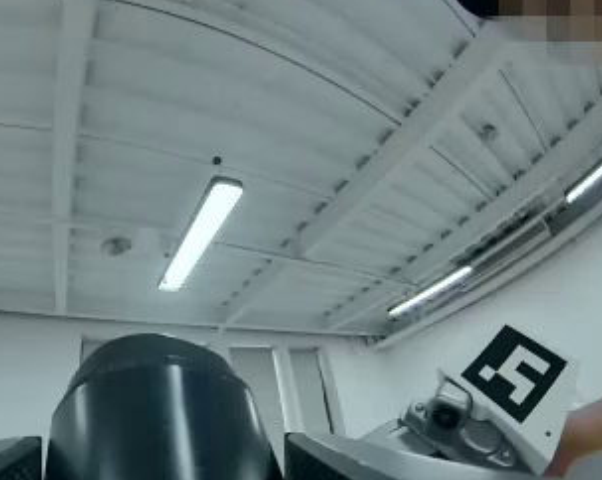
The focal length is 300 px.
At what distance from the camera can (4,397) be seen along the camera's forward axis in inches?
63.70

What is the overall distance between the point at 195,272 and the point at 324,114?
6.286 feet

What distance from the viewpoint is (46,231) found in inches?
69.64

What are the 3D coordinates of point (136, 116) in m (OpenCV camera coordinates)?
(-0.851, -0.736, 1.471)

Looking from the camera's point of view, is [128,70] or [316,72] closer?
[128,70]

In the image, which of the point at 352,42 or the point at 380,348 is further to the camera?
the point at 380,348

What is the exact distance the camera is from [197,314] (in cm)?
352.3

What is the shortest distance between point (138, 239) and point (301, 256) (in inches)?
59.89

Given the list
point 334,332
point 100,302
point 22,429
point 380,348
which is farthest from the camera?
point 380,348

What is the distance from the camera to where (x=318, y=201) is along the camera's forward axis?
8.551 ft

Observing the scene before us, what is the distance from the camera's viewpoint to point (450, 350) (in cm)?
523.3

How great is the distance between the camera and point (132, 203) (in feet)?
6.339

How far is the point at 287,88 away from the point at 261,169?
599 mm

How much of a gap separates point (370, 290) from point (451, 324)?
2020mm

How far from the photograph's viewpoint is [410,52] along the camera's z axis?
1776 mm

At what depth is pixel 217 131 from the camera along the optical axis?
5.808 feet

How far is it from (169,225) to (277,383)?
2.984 meters

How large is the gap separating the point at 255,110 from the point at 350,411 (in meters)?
4.609

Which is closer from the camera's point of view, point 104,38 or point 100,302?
point 104,38

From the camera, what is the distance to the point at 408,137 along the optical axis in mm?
2206

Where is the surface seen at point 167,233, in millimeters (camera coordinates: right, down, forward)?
(-1006, -78, 2178)

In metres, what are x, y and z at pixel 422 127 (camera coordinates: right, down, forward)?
(0.842, -0.754, 2.136)

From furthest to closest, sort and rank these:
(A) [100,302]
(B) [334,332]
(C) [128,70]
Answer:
(B) [334,332], (A) [100,302], (C) [128,70]
